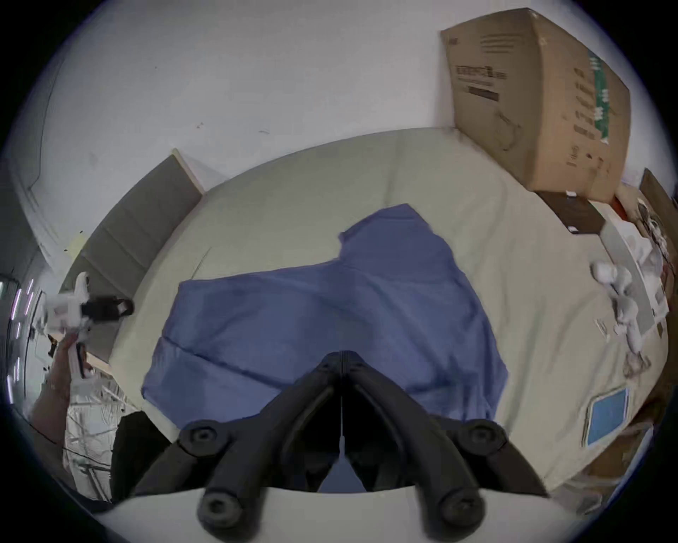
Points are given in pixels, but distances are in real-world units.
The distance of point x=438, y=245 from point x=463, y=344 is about 6.6 inches.
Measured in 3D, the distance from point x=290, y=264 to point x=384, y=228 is 7.4 inches.
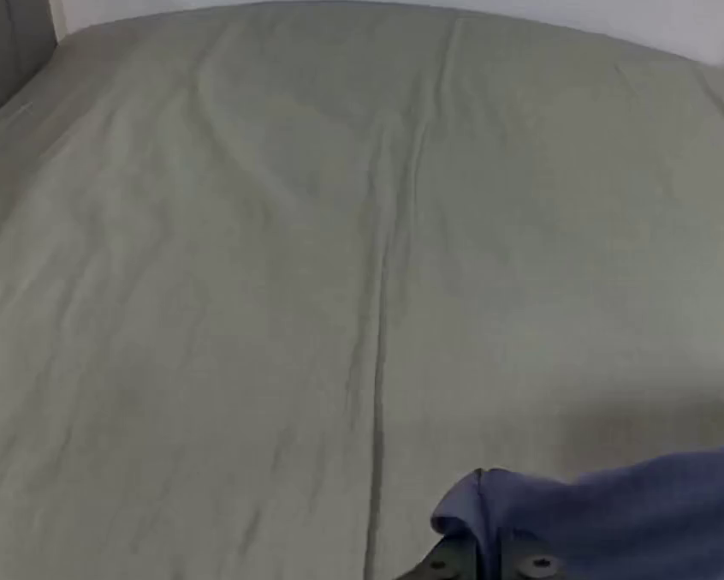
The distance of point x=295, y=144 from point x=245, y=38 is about 12.7 inches.
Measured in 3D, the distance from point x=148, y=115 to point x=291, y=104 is 6.5 inches.
